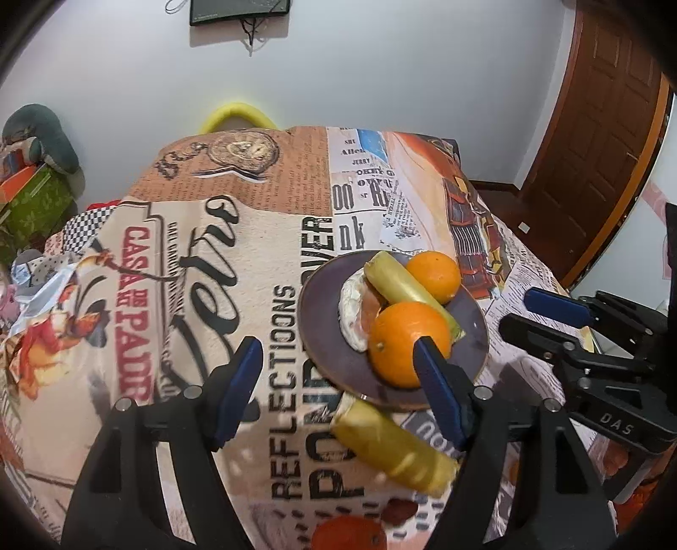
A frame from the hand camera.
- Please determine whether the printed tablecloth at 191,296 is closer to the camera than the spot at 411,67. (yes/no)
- Yes.
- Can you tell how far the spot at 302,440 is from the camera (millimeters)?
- Somewhere near 169 mm.
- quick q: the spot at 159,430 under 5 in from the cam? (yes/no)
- Yes.
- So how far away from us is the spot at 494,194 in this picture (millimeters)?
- Maybe 1728 mm.
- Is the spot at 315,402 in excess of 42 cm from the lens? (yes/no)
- No.
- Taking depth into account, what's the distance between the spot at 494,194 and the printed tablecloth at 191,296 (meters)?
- About 2.139 m, straight-line.
